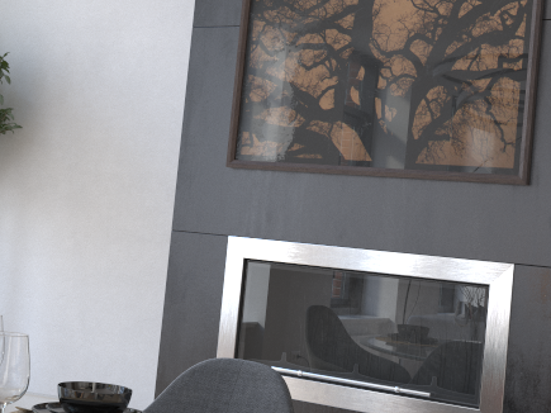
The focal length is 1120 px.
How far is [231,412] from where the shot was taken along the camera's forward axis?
2.79 metres

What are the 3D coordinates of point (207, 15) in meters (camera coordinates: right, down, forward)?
(-0.24, -0.68, 3.99)

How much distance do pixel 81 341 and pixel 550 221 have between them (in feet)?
6.84

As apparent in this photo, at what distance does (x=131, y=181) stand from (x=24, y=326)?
800mm

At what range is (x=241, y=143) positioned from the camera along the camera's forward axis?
3.86m

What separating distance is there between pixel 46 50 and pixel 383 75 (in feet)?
5.91

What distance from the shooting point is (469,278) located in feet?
11.2

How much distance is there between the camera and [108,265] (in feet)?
14.8

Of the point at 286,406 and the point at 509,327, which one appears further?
the point at 509,327

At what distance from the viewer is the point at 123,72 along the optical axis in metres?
4.57

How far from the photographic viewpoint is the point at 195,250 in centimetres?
393

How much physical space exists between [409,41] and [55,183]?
71.7 inches

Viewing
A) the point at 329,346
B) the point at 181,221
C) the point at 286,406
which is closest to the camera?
the point at 286,406

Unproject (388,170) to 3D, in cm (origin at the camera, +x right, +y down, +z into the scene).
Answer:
(36, -11, 356)

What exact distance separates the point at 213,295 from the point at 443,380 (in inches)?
34.3

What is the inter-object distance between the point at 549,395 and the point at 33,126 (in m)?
2.53

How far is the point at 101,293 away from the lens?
4.53 metres

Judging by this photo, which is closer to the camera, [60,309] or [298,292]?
[298,292]

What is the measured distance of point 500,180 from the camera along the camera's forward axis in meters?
3.37

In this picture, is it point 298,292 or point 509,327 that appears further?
point 298,292

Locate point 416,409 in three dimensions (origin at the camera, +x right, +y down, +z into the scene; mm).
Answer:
(429, 621, 3476)

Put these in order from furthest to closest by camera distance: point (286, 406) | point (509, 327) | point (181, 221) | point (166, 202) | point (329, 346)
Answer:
point (166, 202)
point (181, 221)
point (329, 346)
point (509, 327)
point (286, 406)

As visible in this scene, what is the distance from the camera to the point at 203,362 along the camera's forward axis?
289 cm
